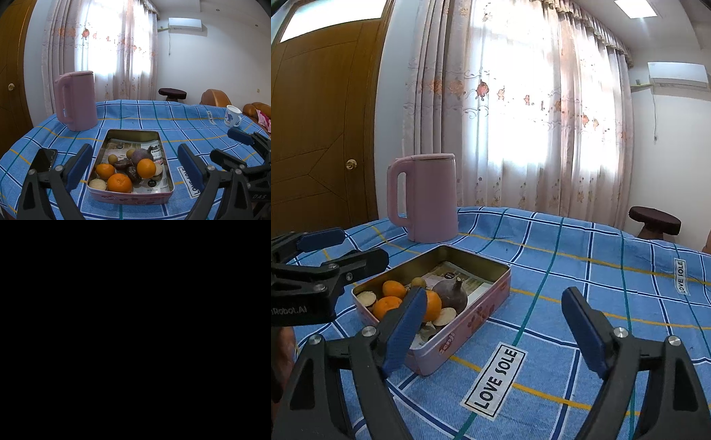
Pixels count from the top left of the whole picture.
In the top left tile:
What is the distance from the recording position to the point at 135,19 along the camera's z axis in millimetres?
1419

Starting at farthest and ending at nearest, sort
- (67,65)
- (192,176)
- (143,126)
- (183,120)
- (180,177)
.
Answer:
(67,65) > (183,120) > (143,126) > (180,177) > (192,176)

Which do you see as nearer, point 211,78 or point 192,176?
point 192,176

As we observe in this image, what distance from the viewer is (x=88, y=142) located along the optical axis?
310 millimetres

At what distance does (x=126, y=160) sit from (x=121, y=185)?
7.1 centimetres

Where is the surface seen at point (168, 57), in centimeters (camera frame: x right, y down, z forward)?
(79.9, -127.2, 238.2)

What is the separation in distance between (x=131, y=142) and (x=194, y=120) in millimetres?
341

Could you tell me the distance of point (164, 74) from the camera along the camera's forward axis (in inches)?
100.17

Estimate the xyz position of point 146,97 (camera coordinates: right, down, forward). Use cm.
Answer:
(22.3, -26.4, 230.6)

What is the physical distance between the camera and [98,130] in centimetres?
38.0

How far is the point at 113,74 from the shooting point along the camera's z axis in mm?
1382

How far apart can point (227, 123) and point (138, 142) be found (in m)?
0.505

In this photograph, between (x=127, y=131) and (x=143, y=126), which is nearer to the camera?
(x=127, y=131)

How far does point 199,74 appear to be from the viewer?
84.80 inches

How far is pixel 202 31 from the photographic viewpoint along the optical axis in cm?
174.6

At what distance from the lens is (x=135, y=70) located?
1.821 metres

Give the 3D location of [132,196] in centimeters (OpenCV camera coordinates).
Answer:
(-0.4, 13.2, 13.2)

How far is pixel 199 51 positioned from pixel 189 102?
4.175 feet

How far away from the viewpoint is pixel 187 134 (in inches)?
14.68

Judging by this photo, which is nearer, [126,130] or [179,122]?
[126,130]

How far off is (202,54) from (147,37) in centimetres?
130.3

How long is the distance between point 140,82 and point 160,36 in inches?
57.53

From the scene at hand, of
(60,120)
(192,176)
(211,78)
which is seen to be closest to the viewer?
(192,176)
